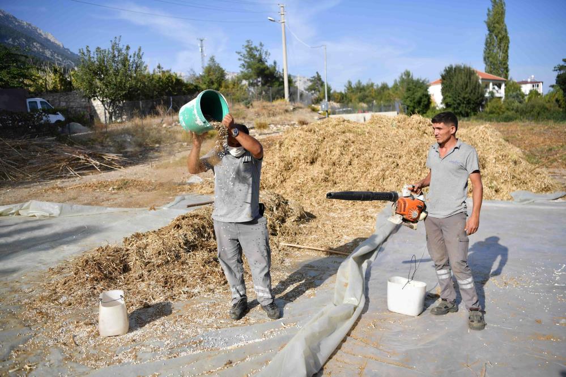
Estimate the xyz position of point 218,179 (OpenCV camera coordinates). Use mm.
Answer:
(-484, -71, 3174)

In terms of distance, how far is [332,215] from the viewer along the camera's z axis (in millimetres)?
6773

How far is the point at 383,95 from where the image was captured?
55.1 meters

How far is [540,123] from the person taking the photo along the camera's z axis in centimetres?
2481

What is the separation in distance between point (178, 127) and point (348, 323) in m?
17.6

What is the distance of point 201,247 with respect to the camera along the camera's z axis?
15.4 ft

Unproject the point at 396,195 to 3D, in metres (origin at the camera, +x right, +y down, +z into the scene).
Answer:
(0.89, 0.05, 3.30)

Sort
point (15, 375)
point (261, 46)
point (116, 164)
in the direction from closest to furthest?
point (15, 375) → point (116, 164) → point (261, 46)

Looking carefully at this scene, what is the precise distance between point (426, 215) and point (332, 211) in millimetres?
3894

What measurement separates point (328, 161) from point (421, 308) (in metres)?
5.65

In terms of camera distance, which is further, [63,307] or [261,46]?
[261,46]

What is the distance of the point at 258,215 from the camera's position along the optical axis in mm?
3236

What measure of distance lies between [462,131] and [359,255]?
640 centimetres

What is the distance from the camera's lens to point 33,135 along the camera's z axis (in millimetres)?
13695

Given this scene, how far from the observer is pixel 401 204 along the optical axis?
3.18 m

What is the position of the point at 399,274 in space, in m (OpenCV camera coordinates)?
(1.10, 0.82, 3.97)

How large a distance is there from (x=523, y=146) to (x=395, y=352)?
13.8 m

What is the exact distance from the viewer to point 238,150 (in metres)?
3.12

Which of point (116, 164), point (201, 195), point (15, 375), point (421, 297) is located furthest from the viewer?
point (116, 164)

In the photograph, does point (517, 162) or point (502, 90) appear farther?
point (502, 90)

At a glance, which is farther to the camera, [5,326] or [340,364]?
[5,326]

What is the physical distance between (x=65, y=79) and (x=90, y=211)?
24.1 m

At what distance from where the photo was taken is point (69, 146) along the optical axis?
1245cm
